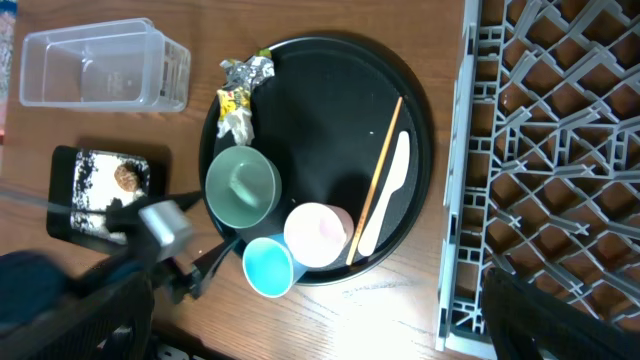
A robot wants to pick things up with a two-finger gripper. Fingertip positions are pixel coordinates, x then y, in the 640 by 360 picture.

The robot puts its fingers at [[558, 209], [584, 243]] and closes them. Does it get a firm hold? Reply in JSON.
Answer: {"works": false, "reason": "slips"}

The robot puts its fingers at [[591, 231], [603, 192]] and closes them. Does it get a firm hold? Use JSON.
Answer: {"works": false, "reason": "slips"}

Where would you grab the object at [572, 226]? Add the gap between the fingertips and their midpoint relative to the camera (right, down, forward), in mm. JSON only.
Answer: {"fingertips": [[569, 241], [574, 211]], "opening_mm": 35, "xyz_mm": [286, 54, 361]}

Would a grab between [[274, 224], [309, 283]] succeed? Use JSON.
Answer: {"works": true}

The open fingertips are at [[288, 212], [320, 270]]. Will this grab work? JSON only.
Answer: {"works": true}

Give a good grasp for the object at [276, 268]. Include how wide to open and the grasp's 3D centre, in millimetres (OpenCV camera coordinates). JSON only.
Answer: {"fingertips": [[283, 221], [316, 274]], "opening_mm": 80, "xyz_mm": [-23, 90, 421]}

